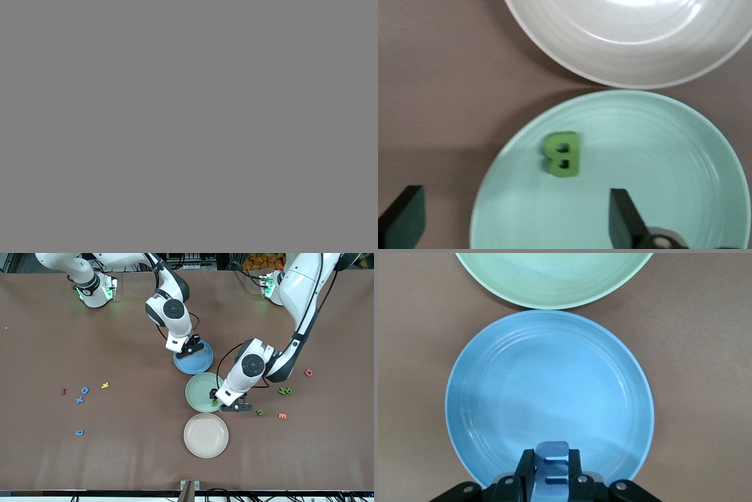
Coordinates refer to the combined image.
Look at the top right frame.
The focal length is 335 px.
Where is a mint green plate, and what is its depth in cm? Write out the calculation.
Location: (674, 196)
Endpoints: (472, 213), (737, 157)
Apparent span = sqrt((737 - 472)^2 + (213 - 157)^2) = 271 px
Real span: about 18.6 cm
Distance = focal length * real span / apparent span = 335 * 18.6 / 271 = 23.0 cm
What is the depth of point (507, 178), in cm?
22.9
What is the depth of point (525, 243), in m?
0.24
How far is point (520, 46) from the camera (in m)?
0.23
